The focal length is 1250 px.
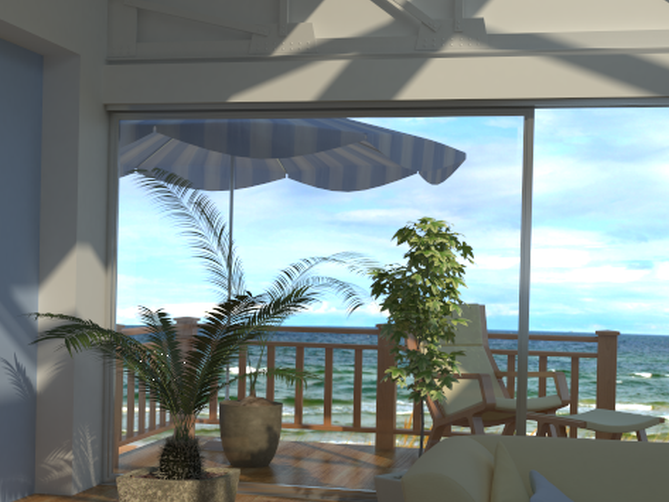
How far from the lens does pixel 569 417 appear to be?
653cm

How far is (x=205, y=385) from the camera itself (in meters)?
5.45

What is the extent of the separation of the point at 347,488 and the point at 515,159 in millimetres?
1846

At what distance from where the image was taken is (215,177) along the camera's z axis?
6.51m

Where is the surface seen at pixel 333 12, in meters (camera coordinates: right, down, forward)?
(-0.01, -1.20, 6.38)

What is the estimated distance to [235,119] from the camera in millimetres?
6491

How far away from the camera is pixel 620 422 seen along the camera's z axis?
666cm

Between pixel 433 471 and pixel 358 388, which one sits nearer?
pixel 433 471

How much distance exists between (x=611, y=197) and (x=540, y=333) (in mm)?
1499

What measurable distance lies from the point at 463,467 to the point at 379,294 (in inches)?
98.9

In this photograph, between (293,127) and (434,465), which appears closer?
(434,465)

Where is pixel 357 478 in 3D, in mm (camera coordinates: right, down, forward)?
(114, 1152, 6321)

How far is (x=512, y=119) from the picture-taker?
622 cm

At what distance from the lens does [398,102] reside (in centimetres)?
624

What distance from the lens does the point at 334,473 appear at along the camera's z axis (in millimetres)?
6342

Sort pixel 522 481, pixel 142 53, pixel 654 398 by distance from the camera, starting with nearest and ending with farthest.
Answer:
1. pixel 522 481
2. pixel 142 53
3. pixel 654 398

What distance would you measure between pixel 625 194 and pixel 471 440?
9.13m

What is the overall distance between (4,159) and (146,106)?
922mm

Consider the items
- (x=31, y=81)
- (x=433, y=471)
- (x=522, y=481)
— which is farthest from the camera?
(x=31, y=81)

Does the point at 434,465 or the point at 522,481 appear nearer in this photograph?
the point at 434,465

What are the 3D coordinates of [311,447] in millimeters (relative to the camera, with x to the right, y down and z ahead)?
(-116, 1003, 6369)

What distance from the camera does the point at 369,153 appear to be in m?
6.35

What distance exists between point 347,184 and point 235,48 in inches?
35.5
